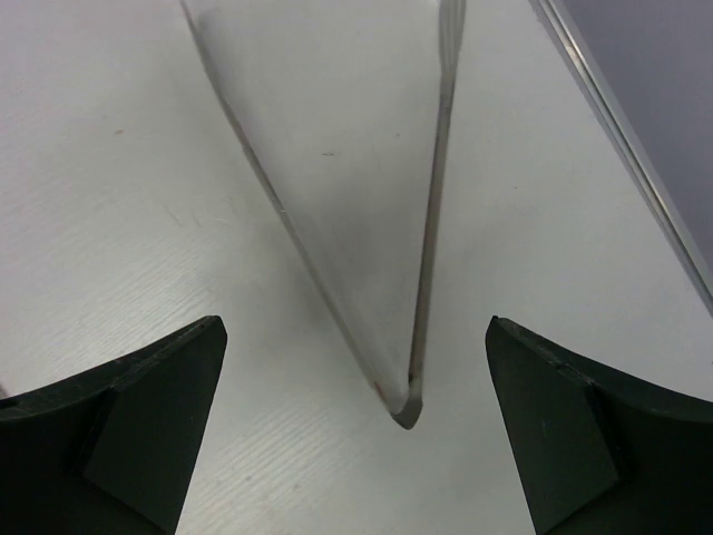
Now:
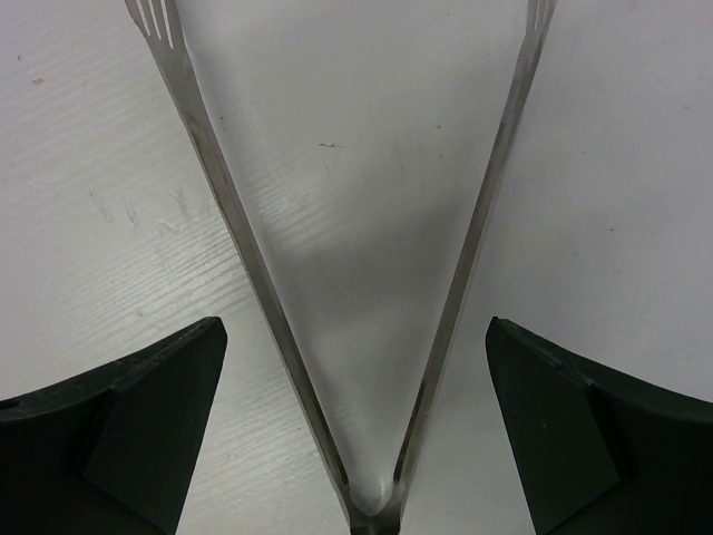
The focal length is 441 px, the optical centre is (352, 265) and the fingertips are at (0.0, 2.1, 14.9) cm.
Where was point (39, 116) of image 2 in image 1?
[122, 156]
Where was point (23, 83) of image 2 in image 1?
[108, 134]
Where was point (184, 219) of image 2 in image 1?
[235, 216]
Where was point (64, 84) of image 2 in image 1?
[139, 131]
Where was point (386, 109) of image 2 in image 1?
[362, 127]
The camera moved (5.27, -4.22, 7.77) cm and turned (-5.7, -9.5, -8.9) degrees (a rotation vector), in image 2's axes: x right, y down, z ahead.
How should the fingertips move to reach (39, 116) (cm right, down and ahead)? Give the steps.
In image 1: (122, 156)
Lens distortion: small
Without the rotation = (122, 156) rotated by (5.7, 9.5, 8.9) degrees = (224, 89)
Parallax in x = 224 - 39 = 185 px
Pixels from centre = 224 - 352 = -128 px
Depth = (focal length * move right - pixels from centre * move ahead) / parallax = (441 * 5.27 - (-128) * 7.77) / 185 = (2324.07 - (-994.56)) / 185 = 3318.63 / 185 = 17.9 cm
Right of the camera ~ -12.9 cm
Down from the camera ~ -6.2 cm
From the fingertips = (right, down, depth) - fingertips = (-12.9, -6.2, 17.9) - (0.0, 2.1, 14.9) = (-12.9, -8.3, 3.0) cm
Between the fingers? no
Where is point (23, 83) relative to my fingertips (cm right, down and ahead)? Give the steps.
In image 1: (108, 134)
Lens distortion: small
Without the rotation = (108, 134) rotated by (5.7, 9.5, 8.9) degrees = (214, 66)
Parallax in x = 214 - 23 = 191 px
Pixels from centre = 214 - 352 = -138 px
Depth = (focal length * move right - pixels from centre * move ahead) / parallax = (441 * 5.27 - (-138) * 7.77) / 191 = (2324.07 - (-1072.26)) / 191 = 3396.33 / 191 = 17.8 cm
Right of the camera ~ -13.5 cm
Down from the camera ~ -7.4 cm
From the fingertips = (right, down, depth) - fingertips = (-13.5, -7.4, 17.8) - (0.0, 2.1, 14.9) = (-13.5, -9.5, 2.9) cm
Between the fingers? no
